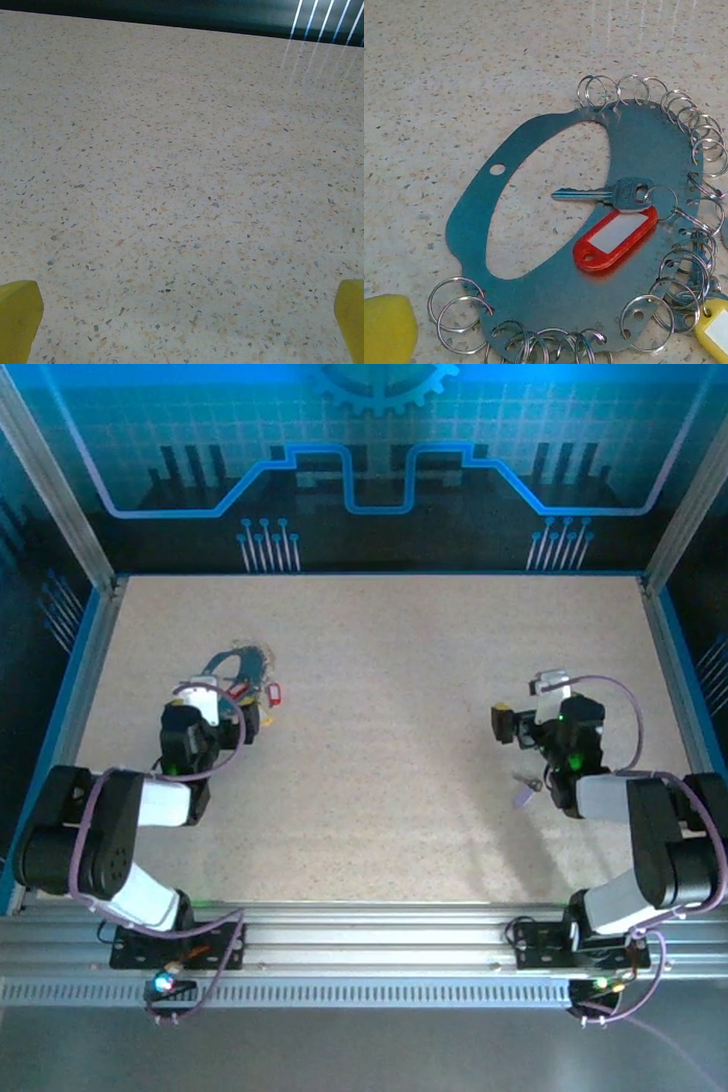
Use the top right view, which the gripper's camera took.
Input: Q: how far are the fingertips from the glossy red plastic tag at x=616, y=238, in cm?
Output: 10.3 centimetres
